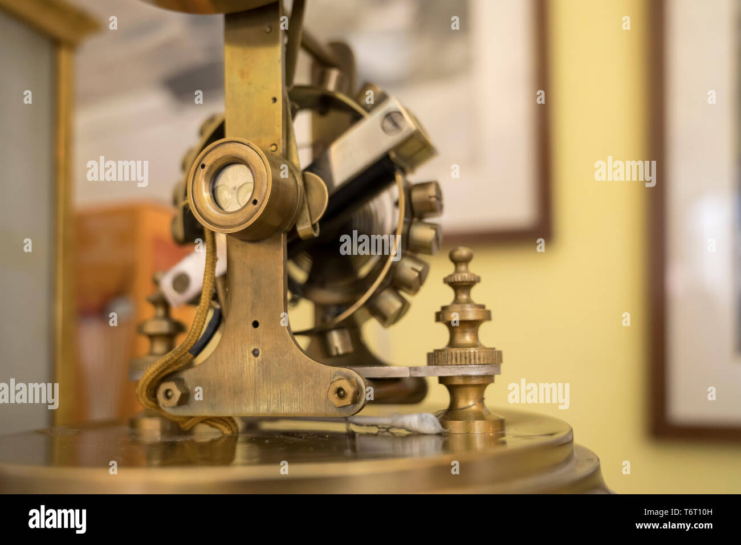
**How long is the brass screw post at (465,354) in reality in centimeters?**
6.0

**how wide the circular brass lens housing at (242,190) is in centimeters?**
3.5

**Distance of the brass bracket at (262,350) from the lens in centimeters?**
32.5

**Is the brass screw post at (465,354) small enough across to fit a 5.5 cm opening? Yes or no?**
yes

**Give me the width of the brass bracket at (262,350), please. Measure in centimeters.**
5.9

